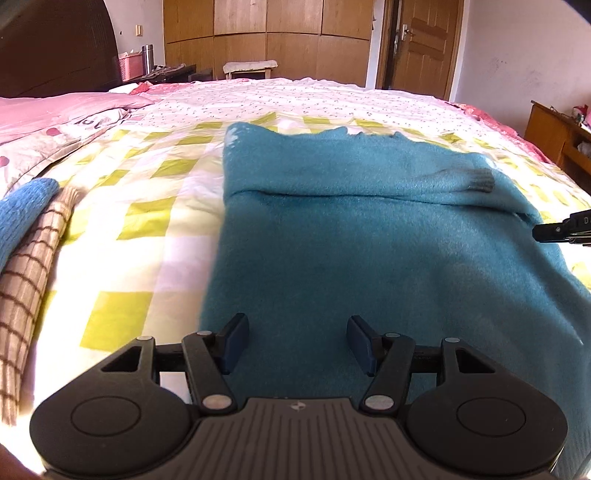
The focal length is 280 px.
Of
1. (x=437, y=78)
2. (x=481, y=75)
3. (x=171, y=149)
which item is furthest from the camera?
(x=437, y=78)

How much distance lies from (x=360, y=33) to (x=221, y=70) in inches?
45.77

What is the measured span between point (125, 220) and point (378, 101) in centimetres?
84.8

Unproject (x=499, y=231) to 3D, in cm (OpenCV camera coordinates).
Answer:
(23.6, -1.4, 25.6)

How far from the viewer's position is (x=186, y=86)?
1.010 metres

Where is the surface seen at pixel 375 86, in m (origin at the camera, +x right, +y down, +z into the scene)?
(0.825, -1.621, 2.495)

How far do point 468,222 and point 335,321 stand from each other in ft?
0.666

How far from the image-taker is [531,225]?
26.9 cm

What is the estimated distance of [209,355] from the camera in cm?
8.1

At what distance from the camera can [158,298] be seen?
0.618 ft

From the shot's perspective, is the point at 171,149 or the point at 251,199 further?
the point at 171,149

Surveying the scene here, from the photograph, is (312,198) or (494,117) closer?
(312,198)

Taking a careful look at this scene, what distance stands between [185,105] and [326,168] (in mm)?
643

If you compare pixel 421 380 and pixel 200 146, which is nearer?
pixel 421 380

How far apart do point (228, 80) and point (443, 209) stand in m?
1.174

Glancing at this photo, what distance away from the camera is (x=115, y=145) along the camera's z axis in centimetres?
42.9

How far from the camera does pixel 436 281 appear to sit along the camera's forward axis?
0.648 ft

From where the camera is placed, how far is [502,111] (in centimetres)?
181.2

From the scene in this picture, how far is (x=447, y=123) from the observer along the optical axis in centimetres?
68.3

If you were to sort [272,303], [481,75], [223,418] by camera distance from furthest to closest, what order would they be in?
[481,75] > [272,303] > [223,418]

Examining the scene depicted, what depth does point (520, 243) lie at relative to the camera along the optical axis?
9.53 inches

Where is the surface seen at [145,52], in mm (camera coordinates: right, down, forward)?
(-811, -1035, 1073)

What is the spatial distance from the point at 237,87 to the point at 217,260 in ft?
3.148
